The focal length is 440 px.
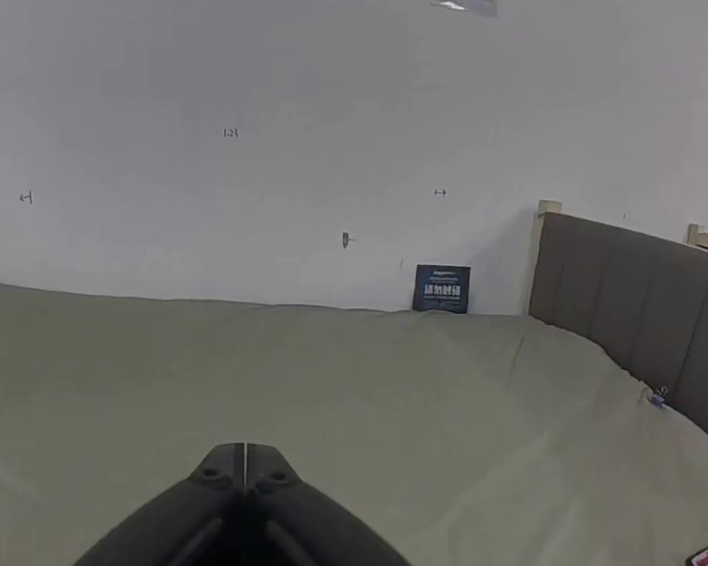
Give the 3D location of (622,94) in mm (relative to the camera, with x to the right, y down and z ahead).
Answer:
(966, -613, 1271)

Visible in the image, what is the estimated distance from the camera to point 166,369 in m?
0.716

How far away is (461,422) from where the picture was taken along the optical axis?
66.4cm

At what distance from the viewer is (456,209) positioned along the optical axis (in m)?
1.268

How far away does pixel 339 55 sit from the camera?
1100 millimetres

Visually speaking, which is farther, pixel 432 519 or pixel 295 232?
pixel 295 232

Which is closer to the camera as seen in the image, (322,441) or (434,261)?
(322,441)

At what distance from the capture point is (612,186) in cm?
134.1

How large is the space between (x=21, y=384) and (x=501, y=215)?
1.284 meters

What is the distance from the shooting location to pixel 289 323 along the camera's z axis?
1035 millimetres

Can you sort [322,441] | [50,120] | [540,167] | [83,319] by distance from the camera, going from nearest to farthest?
[322,441] → [83,319] → [50,120] → [540,167]

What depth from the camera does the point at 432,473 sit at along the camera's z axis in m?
0.541

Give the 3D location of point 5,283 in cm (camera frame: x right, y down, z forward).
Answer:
(-108.7, 1.6, 107.8)

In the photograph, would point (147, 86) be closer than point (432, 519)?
No

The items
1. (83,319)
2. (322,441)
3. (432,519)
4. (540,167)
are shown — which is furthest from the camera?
(540,167)

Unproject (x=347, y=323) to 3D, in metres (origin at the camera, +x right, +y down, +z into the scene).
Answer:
(-0.014, 0.099, 1.083)

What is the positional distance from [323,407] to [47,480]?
417 mm

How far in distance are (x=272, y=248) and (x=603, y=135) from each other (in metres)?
1.151

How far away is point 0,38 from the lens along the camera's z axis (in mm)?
880

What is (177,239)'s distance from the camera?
114.6 cm

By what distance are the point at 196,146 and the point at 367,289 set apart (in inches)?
24.85

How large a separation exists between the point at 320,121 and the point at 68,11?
2.708 ft

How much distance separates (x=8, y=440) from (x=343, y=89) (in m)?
1.110
